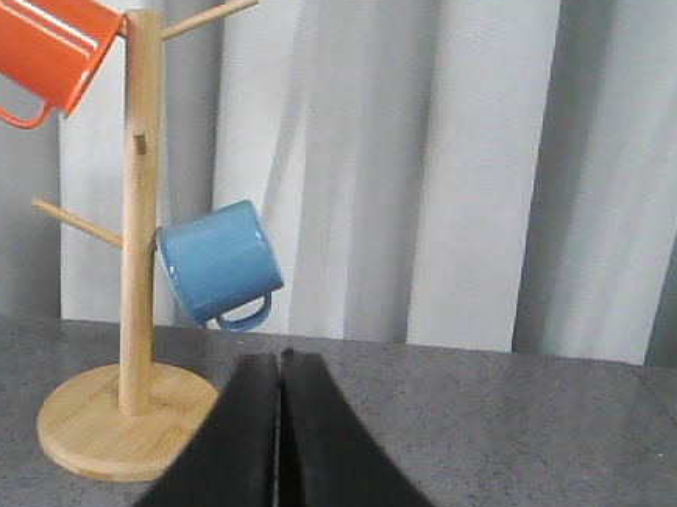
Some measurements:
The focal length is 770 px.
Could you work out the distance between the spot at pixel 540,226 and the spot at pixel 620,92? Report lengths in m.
The distance is about 0.131 metres.
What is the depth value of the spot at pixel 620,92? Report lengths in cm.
Looks like 63.4 centimetres.
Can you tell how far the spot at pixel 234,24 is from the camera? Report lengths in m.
It's 0.591 metres away.
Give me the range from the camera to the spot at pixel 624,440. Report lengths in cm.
It's about 61.3 centimetres away.
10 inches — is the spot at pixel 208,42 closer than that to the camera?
No
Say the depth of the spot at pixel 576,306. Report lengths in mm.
Around 714 millimetres.
